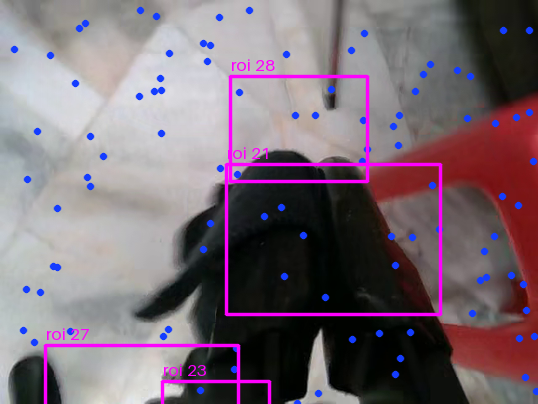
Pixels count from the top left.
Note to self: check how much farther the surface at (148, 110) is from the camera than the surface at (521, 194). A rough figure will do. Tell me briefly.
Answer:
Looks like 41 cm.
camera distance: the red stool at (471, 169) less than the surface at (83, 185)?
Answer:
Yes.
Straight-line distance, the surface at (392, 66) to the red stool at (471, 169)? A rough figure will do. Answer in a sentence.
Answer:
My estimate is 56 cm.
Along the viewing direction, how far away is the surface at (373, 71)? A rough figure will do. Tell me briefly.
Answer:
About 80 cm from the camera.
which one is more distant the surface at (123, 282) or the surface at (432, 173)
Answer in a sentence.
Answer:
The surface at (123, 282), it's more distant.
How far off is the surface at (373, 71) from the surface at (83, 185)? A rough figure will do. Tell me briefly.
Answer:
Just about 68 cm.
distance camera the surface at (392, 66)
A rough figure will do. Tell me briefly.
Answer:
81 cm, roughly.
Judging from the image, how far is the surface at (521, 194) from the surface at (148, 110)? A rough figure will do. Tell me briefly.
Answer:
Roughly 66 cm in a straight line.
